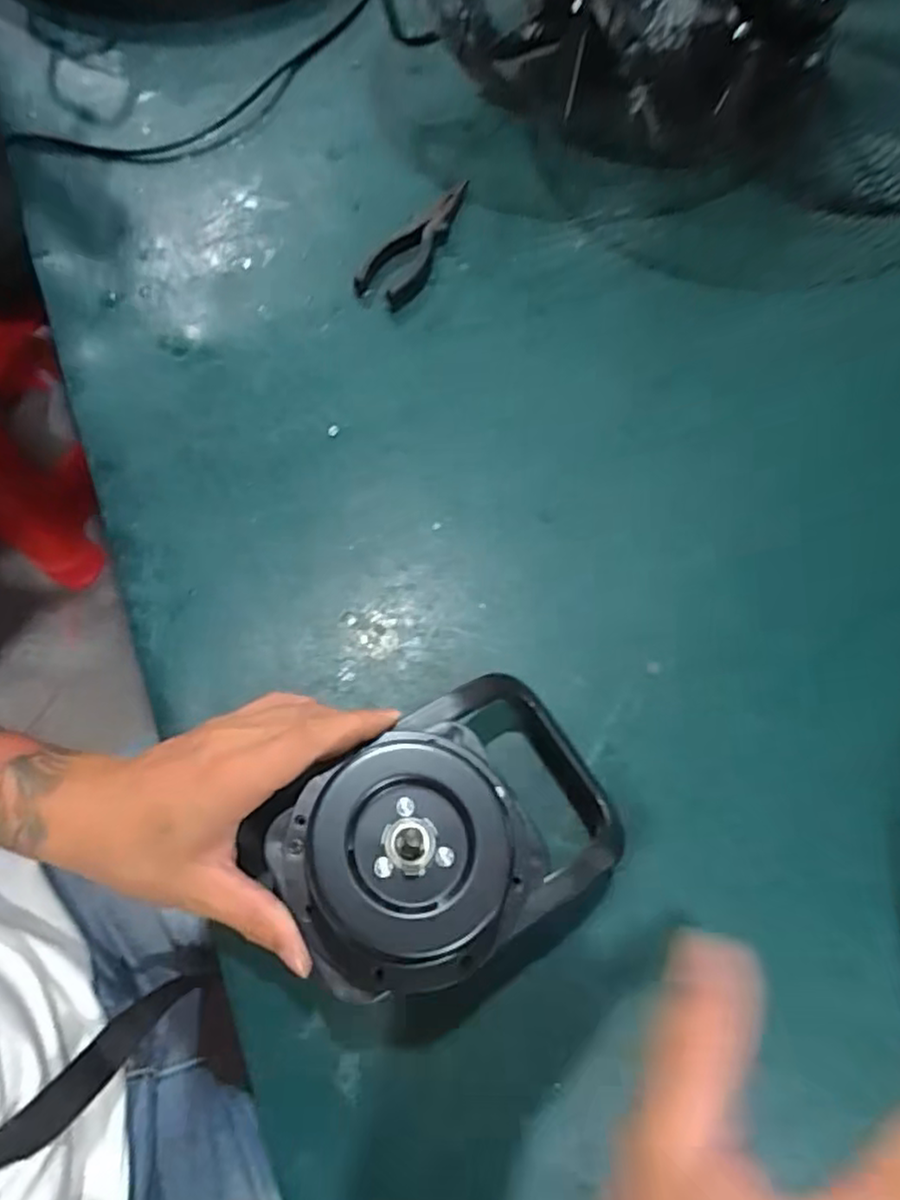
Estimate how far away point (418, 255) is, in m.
0.561
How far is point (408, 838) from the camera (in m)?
0.288
